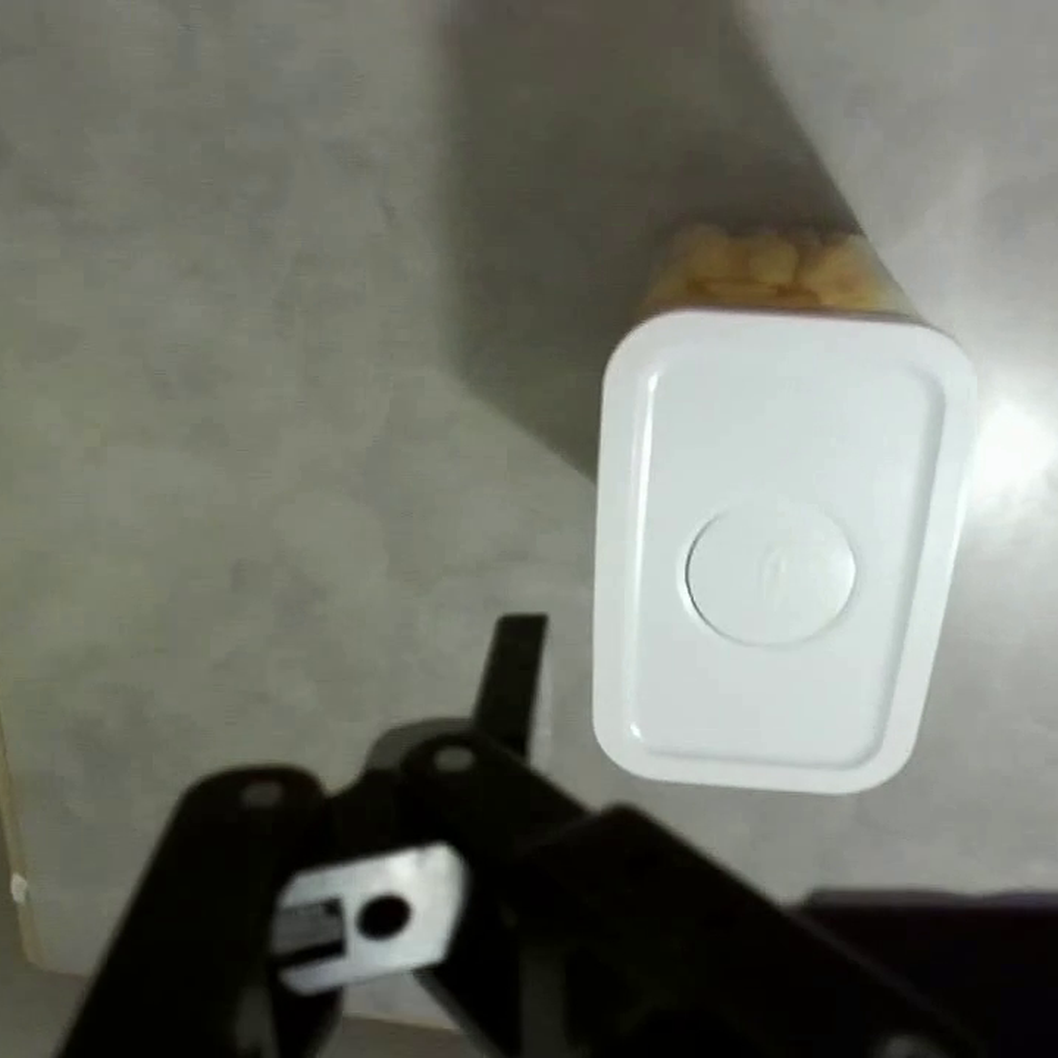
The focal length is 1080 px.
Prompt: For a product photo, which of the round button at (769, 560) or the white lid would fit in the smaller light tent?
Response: the round button

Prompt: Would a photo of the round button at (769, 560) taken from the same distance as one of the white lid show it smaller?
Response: yes

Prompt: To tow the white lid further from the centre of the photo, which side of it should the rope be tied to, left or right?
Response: right

